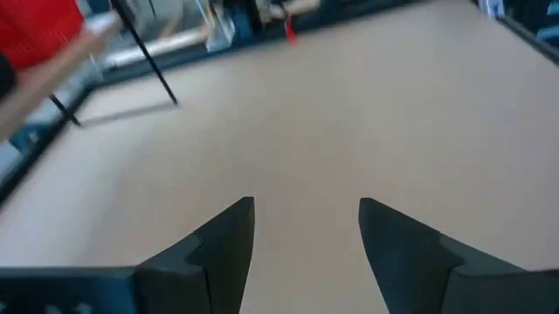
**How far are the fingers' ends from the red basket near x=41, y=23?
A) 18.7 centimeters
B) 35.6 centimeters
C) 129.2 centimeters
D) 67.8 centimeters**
B)

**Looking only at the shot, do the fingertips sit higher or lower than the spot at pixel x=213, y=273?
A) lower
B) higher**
B)

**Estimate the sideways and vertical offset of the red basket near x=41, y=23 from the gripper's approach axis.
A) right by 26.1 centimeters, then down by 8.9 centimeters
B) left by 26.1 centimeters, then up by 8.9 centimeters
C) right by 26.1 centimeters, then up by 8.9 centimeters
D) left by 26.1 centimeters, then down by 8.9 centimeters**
B)

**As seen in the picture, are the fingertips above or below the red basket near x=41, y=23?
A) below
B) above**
A)

